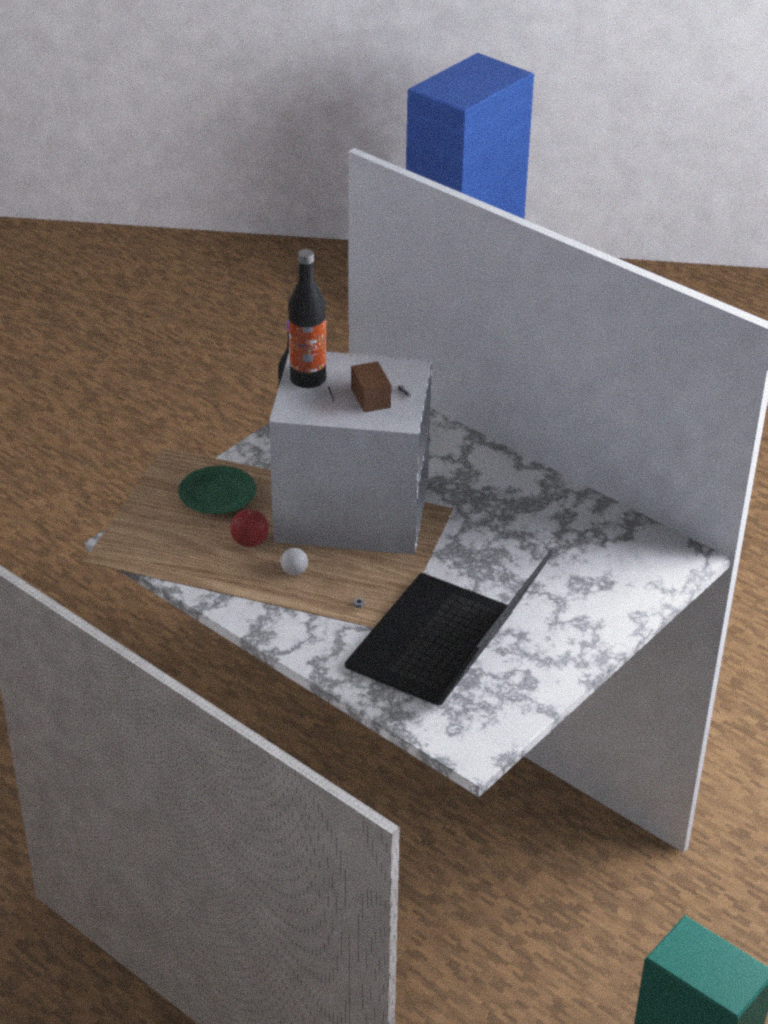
is pixel (389, 750) nearer to camera compared to the laptop at (432, 636)
Answer yes or no.
No.
From the viewpoint of this shot, is the block at (371, 386) under 1.9m away? Answer yes or no.
No.
depth check: the bottle at (307, 327) beyond pixel (1, 293)? Answer yes or no.
No.
Compute the depth of the plate at (217, 489) in camera coordinates. (in metres)
~4.01m.
Quick one: depth of pixel (93, 267)? (in metres)
~6.52m.
distance from camera to pixel (238, 429)? (in metres)
~5.78m.
Would you say pixel (165, 570) is behind pixel (258, 172), depth-wise, from the camera's view? Answer yes or no.
No.
Along the viewing direction, how far away is pixel (69, 728)? (in metres)
~3.76m.
